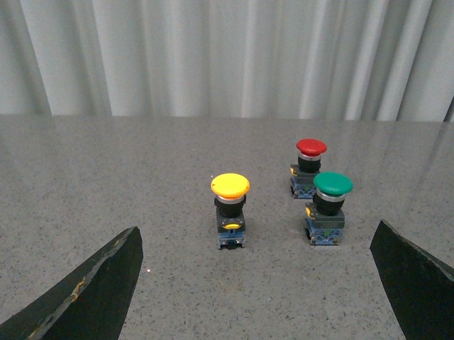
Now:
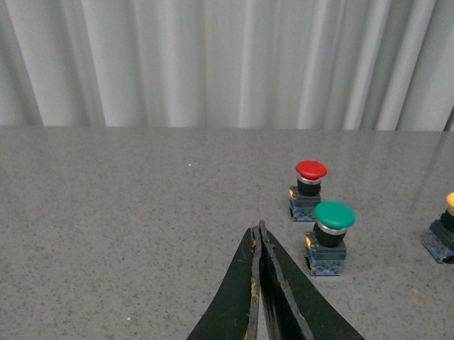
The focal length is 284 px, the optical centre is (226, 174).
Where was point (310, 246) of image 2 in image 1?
[309, 215]
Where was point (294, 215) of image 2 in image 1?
[294, 192]
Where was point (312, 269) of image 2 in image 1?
[311, 238]
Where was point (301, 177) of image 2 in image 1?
[302, 154]
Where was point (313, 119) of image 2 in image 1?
[315, 109]
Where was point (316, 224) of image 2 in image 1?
[315, 193]
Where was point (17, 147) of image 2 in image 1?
[26, 133]
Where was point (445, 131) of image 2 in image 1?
[445, 121]
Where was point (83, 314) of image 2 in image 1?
hidden
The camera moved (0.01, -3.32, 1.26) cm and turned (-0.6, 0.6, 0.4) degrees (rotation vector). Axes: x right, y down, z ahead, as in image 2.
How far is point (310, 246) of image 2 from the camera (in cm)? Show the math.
Match in image 1: (309, 215)
Lens distortion: small
Corrected for the turn = (309, 215) rotated by (0.6, -0.6, -0.4) degrees = (306, 211)
Shift in y = 211 - 246 = -35 px
Pixels from centre = 211 - 174 = 37 px
Depth = (focal length · move down - pixels from centre · move ahead) / shift = (284 · (-3.32) - 37 · 1.26) / (-35) = (-942.88 - 46.62) / (-35) = -989.5 / (-35) = 28.3 cm
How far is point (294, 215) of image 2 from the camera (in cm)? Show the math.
Match in image 1: (294, 192)
Lens distortion: small
Corrected for the turn = (294, 192) rotated by (0.6, -0.6, -0.4) degrees = (291, 189)
Shift in y = 189 - 215 = -26 px
Pixels from centre = 189 - 174 = 15 px
Depth = (focal length · move down - pixels from centre · move ahead) / shift = (284 · (-3.32) - 15 · 1.26) / (-26) = (-942.88 - 18.9) / (-26) = -961.78 / (-26) = 37.0 cm
